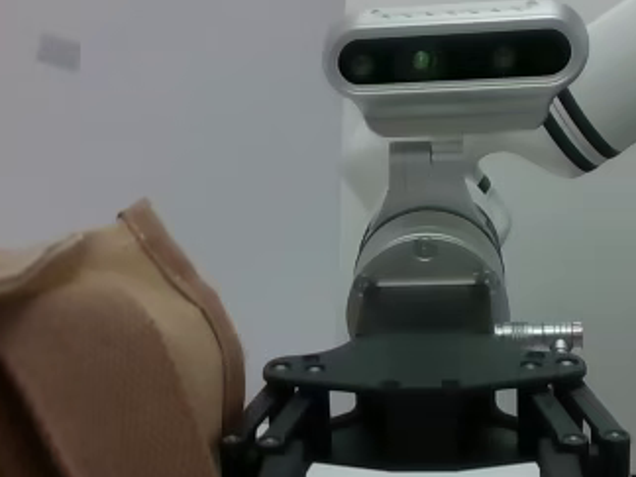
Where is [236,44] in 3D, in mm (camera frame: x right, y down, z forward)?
(-62, -148, 916)

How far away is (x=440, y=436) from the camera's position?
365 mm

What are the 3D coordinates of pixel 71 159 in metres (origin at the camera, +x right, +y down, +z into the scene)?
(-0.192, -0.061, 0.936)

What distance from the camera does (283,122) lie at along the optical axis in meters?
0.926

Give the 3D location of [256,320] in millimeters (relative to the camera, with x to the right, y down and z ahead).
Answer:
(-50, 66, 955)

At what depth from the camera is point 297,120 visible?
36.46 inches

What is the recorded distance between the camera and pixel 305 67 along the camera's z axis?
3.012 ft

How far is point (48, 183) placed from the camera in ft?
3.082

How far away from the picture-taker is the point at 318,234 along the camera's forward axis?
942 mm

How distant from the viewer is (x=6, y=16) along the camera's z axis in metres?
0.918

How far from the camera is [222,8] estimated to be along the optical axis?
0.912m

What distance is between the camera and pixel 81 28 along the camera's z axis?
91.8 centimetres
